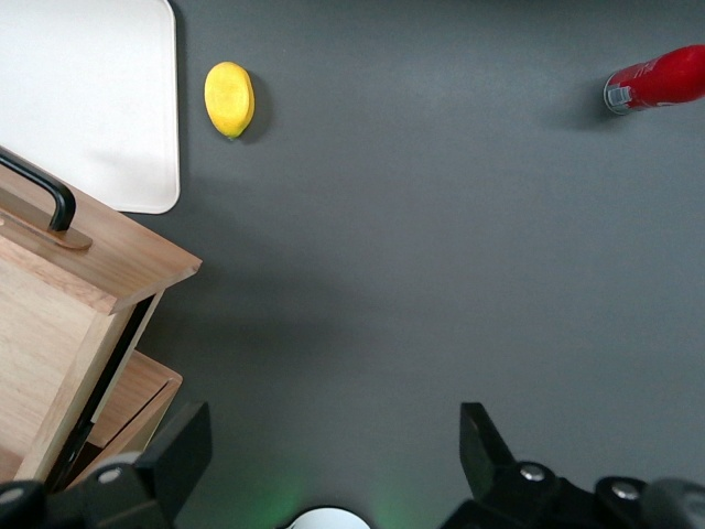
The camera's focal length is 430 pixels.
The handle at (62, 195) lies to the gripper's left.
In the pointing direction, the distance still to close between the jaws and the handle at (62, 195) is 6.1 inches.
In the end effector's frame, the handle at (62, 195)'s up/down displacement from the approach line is 3.3 inches up.
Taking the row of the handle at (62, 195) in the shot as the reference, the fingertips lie below it.
